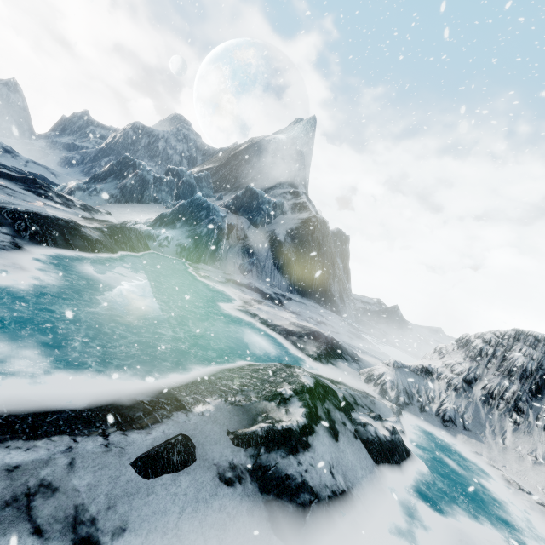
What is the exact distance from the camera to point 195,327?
9.77 m

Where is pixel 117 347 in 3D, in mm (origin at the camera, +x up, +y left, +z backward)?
(-1757, 3665, -6426)

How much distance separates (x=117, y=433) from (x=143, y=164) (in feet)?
127

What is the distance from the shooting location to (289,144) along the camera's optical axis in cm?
5397

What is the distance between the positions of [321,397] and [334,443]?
1035 mm

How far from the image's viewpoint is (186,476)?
3.47 meters

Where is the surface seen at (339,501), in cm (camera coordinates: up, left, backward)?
(-361, -106, -430)

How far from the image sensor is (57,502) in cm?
260

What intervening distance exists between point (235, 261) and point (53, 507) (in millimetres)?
25005

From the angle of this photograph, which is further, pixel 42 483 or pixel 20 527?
pixel 42 483

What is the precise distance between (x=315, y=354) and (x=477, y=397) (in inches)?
252

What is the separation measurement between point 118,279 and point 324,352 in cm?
930

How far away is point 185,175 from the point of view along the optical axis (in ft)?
135

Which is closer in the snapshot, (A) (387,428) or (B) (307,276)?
(A) (387,428)

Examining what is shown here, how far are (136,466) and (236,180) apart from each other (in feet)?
155

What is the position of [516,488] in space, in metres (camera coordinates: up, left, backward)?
(-5.81, -6.56, -7.33)

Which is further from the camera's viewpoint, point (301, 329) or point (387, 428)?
point (301, 329)

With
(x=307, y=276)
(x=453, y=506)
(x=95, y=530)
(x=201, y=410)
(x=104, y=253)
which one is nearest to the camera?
(x=95, y=530)

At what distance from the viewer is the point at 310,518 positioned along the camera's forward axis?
381 cm

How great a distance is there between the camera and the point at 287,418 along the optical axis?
505cm

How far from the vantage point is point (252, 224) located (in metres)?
32.7

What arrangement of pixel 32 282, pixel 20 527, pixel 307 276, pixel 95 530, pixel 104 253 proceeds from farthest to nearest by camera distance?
pixel 307 276
pixel 104 253
pixel 32 282
pixel 95 530
pixel 20 527

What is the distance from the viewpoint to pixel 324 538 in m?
3.73
